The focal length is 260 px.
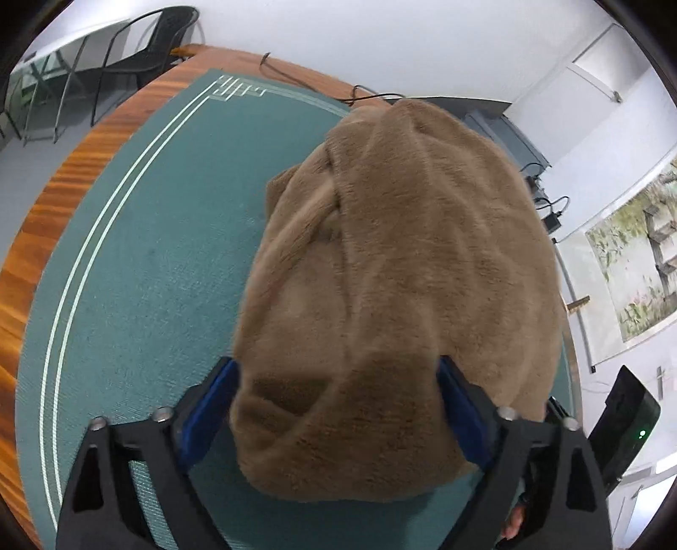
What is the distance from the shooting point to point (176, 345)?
0.414 feet

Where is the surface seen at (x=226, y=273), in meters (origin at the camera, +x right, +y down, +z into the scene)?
(-0.069, -0.010, 0.158)

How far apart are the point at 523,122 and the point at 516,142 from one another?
0.23 m

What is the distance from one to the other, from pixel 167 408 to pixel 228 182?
18.0 cm

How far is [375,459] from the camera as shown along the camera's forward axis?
87 mm

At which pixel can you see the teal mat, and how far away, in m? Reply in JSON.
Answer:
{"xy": [148, 253], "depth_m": 0.137}

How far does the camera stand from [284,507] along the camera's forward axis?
109 millimetres

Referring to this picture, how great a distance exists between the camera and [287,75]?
344 mm

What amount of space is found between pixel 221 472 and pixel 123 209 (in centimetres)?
18.6

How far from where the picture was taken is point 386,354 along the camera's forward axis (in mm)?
91

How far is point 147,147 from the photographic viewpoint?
0.17m

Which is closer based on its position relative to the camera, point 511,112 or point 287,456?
point 287,456

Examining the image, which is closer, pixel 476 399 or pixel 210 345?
pixel 476 399

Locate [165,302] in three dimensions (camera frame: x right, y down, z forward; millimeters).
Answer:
(-100, 8, 132)

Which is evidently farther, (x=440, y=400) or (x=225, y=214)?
(x=225, y=214)

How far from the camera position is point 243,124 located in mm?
228

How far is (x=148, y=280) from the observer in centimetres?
13.1

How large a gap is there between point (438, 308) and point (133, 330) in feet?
0.53

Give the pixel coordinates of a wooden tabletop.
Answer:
[63, 178]
